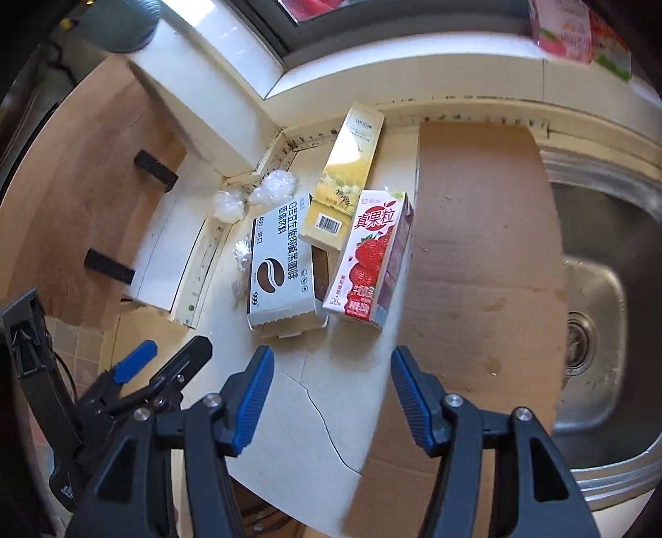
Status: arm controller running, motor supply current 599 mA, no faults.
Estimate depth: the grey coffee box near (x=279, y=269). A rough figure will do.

Looks like 27 centimeters.

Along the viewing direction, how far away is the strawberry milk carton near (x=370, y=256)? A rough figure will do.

About 23 centimeters from the camera.

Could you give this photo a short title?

Cartons Beside the Sink

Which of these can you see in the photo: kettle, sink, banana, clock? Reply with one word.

Sink

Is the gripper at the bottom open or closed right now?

The gripper is open.

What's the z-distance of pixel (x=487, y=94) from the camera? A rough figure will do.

Around 22 centimeters.

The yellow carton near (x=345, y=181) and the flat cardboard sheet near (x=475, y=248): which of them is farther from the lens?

My answer is the yellow carton.

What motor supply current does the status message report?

599 mA

